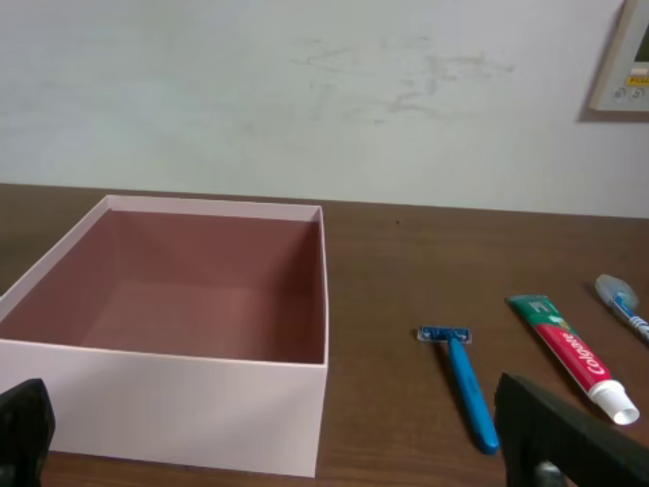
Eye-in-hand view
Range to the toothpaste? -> Roughly 32.8 centimeters from the viewpoint.
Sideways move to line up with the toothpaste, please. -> I'd say 23.2 centimeters right.
